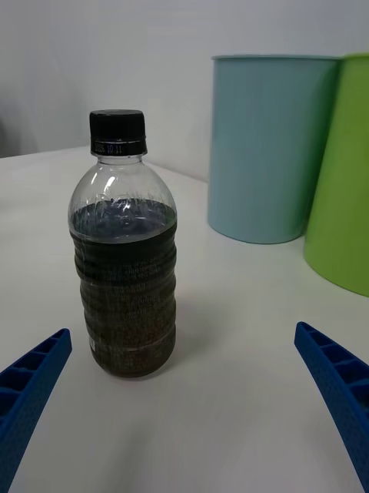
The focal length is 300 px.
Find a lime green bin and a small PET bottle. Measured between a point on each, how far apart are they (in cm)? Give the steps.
Lime green bin: pixel (343, 177), depth ≈ 29.9 cm
Small PET bottle: pixel (124, 251), depth ≈ 17.1 cm
Offset in the image plane ≈ 20.7 cm
Depth offset = 29.9 − 17.1 = 12.8 cm
Distance = √(offset in the image plane² + depth offset²) = √(20.7² + 12.8²) = 24.3 cm
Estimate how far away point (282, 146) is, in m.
0.346
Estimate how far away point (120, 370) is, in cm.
22.2
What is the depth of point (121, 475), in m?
0.173
